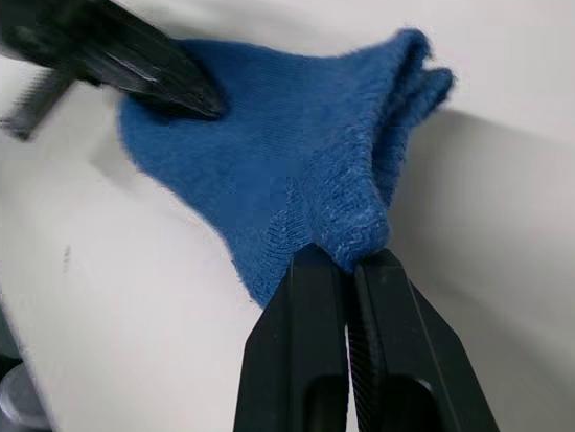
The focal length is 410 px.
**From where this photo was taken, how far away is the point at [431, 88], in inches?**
5.1 in

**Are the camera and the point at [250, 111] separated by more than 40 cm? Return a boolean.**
false

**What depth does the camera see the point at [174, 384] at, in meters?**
0.161 m

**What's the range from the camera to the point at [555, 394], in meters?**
0.110 m

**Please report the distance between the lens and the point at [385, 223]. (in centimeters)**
7.8 cm

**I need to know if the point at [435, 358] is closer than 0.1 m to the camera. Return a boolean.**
true

